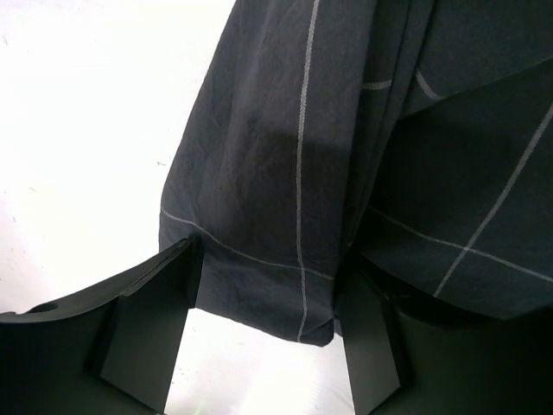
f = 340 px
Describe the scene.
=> A dark cloth with thin, light crossing lines lies folded and rumpled over a white surface. Two black gripper fingers reach in from the bottom corners, on either side of a folded part of the cloth.
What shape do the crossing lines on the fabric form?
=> A grid of large checks
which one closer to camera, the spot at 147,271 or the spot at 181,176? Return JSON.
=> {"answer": "spot at 147,271"}
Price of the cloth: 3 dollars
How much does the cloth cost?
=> 3 dollars
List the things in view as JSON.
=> ["dark cloth with light lines", "white surface", "two black gripper fingers"]
